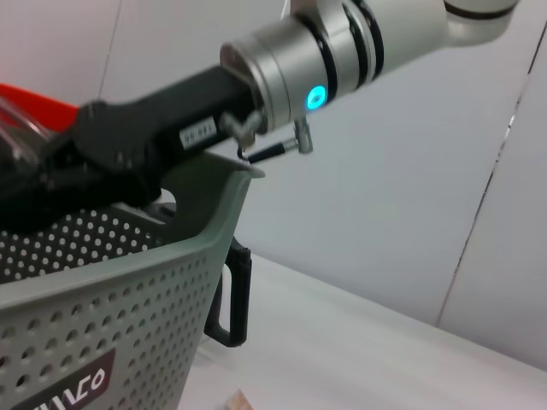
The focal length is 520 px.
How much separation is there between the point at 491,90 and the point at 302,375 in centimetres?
50.7

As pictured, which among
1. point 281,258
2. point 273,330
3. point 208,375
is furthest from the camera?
point 281,258

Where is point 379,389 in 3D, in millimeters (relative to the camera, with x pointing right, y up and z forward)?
(109, -179, 516)

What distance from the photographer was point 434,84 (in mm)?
777

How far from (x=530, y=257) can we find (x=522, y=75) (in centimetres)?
25.9

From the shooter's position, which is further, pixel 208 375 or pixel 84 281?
pixel 208 375

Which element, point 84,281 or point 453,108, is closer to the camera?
point 84,281

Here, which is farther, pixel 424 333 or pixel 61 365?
pixel 424 333

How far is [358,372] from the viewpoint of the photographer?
54.1 cm

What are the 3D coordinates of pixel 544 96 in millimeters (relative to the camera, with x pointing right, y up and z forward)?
(386, 155, 734)

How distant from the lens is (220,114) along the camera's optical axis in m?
0.284

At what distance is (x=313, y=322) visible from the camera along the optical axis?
640mm

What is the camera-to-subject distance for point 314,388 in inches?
18.92

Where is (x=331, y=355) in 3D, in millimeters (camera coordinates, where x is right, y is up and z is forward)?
(68, -159, 561)

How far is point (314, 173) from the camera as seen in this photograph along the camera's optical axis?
0.842 m

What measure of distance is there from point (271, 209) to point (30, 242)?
49.4cm

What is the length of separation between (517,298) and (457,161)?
21.6 cm

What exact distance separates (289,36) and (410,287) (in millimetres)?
598

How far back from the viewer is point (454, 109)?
77.1 centimetres

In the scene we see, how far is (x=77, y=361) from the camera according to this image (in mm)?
197

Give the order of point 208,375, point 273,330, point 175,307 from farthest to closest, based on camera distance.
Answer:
1. point 273,330
2. point 208,375
3. point 175,307

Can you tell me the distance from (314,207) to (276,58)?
569 millimetres

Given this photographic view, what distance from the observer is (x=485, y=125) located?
76.0cm
